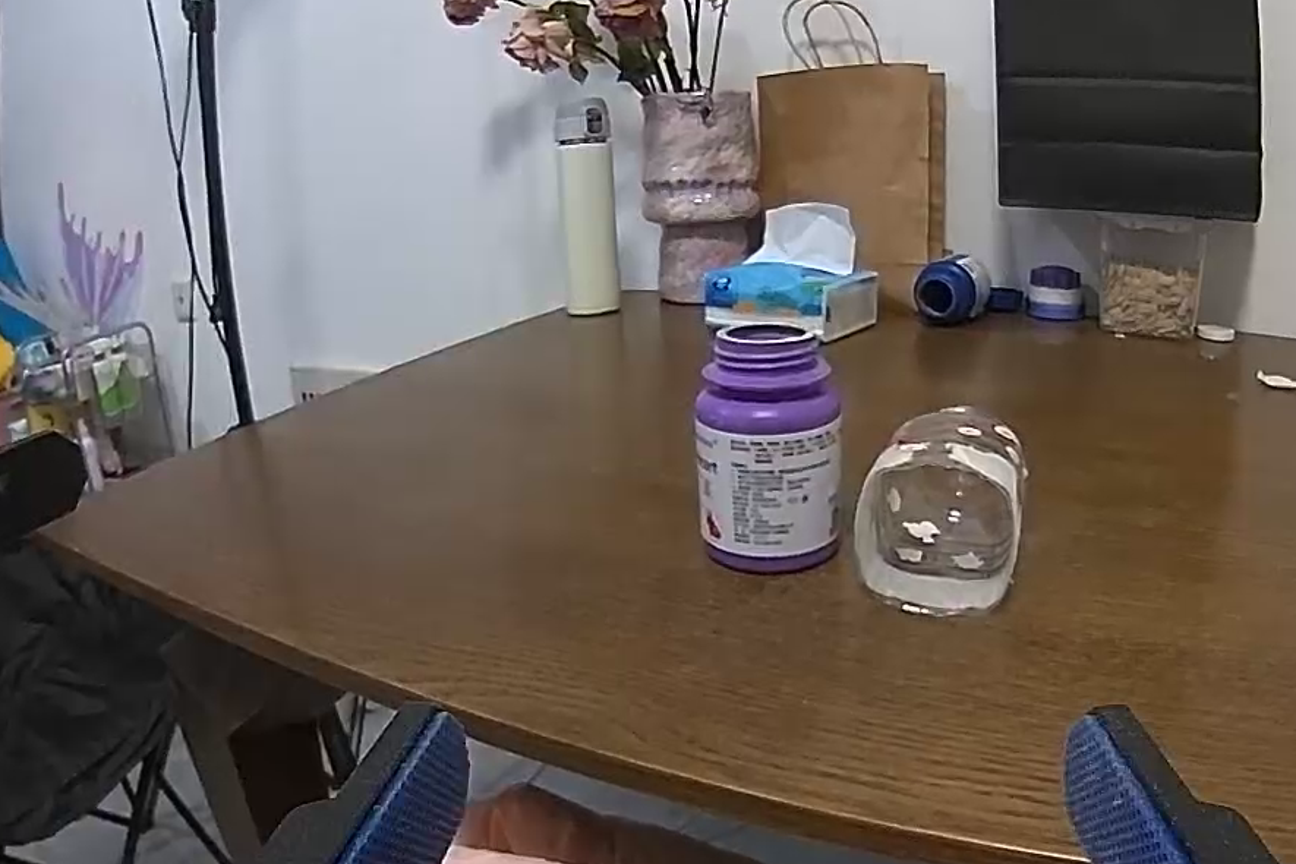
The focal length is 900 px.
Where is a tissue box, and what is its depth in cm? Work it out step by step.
Location: (743, 293)
Edges: (705, 293), (877, 308)
Apparent span = sqrt((877 - 705)^2 + (308 - 293)^2) = 173 px
Actual span ≈ 16.4 cm
Depth = focal length * actual span / apparent span = 900 * 16.4 / 173 = 85.3 cm
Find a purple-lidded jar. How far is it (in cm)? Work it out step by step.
Location: (766, 406)
Edges: (768, 324), (768, 571)
Apparent span = 571 - 324 = 247 px
Actual span ≈ 10.7 cm
Depth = focal length * actual span / apparent span = 900 * 10.7 / 247 = 39.0 cm
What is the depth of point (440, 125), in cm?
120.2
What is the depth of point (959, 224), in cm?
96.4
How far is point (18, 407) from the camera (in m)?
1.658
